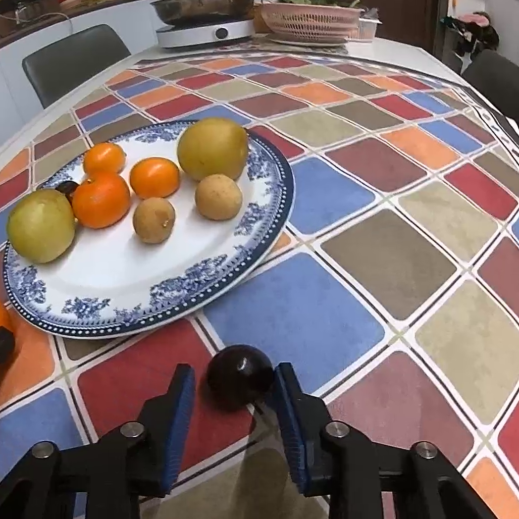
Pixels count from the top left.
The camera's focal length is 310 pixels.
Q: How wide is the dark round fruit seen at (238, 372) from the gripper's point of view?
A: I'd estimate 1.0 in.
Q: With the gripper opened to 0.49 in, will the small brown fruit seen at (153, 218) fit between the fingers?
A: nope
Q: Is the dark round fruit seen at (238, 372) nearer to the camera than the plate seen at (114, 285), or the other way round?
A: The dark round fruit sits closer.
